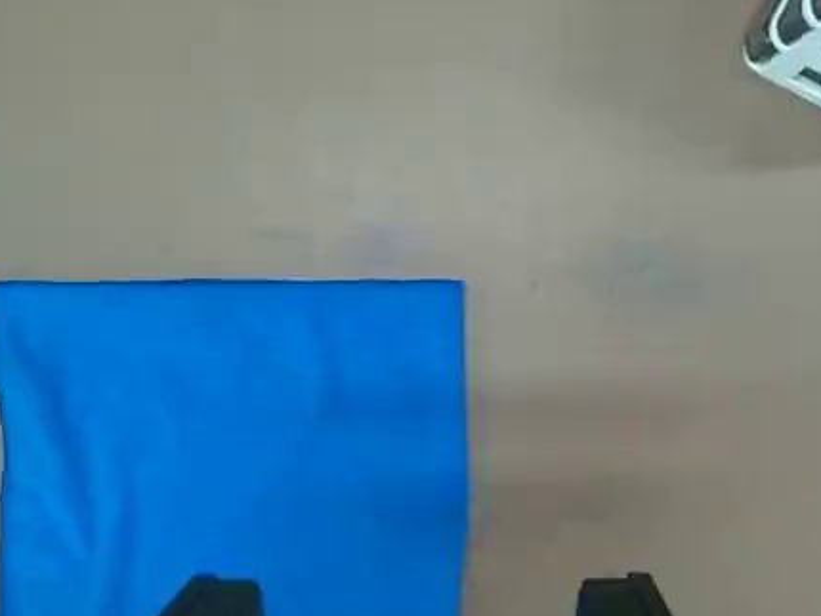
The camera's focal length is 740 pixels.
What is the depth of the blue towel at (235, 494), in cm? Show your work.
Actual span ~ 37.4 cm
Endpoints: (2, 494), (468, 494)
Span in pixels = 468 - 2 = 466 px
Depth = focal length * actual span / span in pixels = 740 * 37.4 / 466 = 59.4 cm
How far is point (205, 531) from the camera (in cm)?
59.2
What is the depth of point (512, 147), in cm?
57.3
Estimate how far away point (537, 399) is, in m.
0.593
